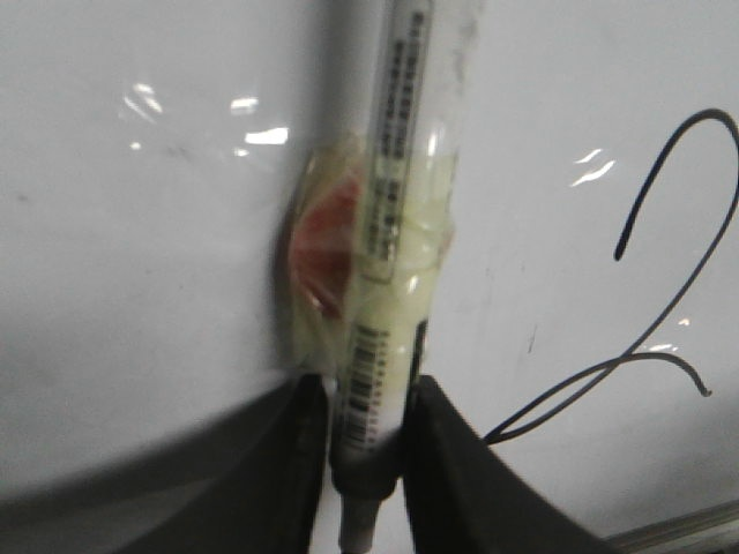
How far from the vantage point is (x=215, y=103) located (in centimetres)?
9.5

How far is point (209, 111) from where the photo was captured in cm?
9.5

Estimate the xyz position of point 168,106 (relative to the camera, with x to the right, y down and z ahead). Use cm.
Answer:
(-3.3, -2.3, 9.2)

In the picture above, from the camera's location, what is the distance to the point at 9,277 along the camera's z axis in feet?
0.300

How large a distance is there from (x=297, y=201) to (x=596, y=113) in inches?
2.92

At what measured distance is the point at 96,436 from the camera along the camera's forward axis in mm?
106

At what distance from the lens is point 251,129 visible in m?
0.099

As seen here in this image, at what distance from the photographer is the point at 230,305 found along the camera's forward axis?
0.355 ft

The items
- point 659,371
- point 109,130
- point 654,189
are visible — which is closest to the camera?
point 109,130

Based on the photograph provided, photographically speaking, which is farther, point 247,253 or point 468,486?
point 247,253

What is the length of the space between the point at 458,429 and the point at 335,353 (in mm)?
25

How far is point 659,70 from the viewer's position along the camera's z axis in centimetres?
13.6

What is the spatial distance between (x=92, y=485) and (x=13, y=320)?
0.037 metres

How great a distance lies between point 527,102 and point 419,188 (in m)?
0.054

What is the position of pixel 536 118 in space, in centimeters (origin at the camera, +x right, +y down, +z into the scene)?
(3.6, -2.9, 12.5)

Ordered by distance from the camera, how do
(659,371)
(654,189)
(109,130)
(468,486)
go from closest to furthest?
(468,486) < (109,130) < (654,189) < (659,371)

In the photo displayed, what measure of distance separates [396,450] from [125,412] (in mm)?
52

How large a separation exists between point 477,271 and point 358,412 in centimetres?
5.3

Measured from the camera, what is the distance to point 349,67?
4.04 inches

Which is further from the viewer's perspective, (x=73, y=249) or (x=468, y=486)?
(x=73, y=249)

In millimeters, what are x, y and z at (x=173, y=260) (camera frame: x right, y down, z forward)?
(-35, 2, 101)

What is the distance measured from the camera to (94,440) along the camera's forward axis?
10.6 cm

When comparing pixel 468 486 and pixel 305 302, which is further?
pixel 305 302
